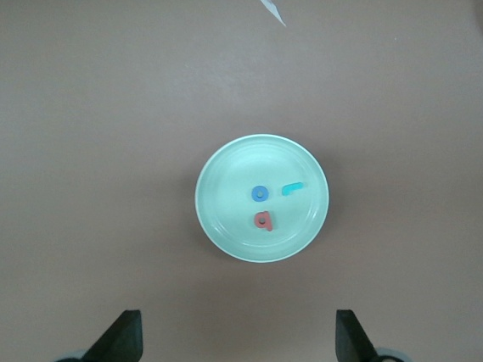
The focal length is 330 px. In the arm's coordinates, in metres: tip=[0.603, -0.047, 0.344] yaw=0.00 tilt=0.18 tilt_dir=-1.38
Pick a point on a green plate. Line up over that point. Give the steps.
Green plate: at (262, 197)
Spot straight below the gripper: (245, 175)
Error right in the picture ≈ 0.024 m
Error up in the picture ≈ -0.036 m
Picture right, in the arm's axes = (cos(yaw), sin(yaw)) = (cos(0.00), sin(0.00)) = (1.000, 0.000)
Picture up, in the arm's axes = (-sin(yaw), cos(yaw)) = (0.000, 1.000)
Move = error right × picture right + error up × picture up = 0.024 × (1.000, 0.000) + (-0.036) × (0.000, 1.000) = (0.024, -0.036) m
Goal = tip + move = (0.603, -0.047) + (0.024, -0.036) = (0.627, -0.083) m
Distance to move = √(0.024² + (-0.036)²) = 0.043 m
Already lined up (within 0.02 m)? 0.043 ≥ 0.02, so no
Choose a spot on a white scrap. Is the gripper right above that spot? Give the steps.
White scrap: at (268, 2)
Spot straight below the gripper: (245, 175)
Error right in the picture ≈ 0.038 m
Error up in the picture ≈ 0.240 m
Picture right, in the arm's axes = (cos(yaw), sin(yaw)) = (cos(0.00), sin(0.00)) = (1.000, 0.000)
Picture up, in the arm's axes = (-sin(yaw), cos(yaw)) = (0.000, 1.000)
Move = error right × picture right + error up × picture up = 0.038 × (1.000, 0.000) + 0.240 × (0.000, 1.000) = (0.038, 0.240) m
Goal = tip + move = (0.603, -0.047) + (0.038, 0.240) = (0.641, 0.193) m
Distance to move = √(0.038² + 0.240²) = 0.243 m
Lined up (within 0.02 m)? 0.243 ≥ 0.02, so no
